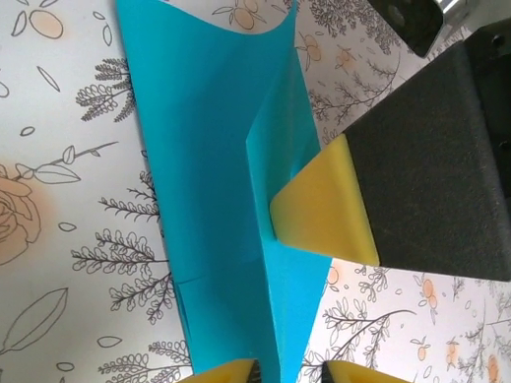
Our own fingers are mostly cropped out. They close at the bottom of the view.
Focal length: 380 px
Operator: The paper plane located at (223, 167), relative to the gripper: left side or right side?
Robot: Confirmed: left.
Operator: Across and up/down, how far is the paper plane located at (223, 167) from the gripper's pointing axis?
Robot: Shift 26 millimetres left and 30 millimetres up.
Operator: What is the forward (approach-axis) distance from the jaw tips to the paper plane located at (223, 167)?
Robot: About 80 millimetres, forward only.
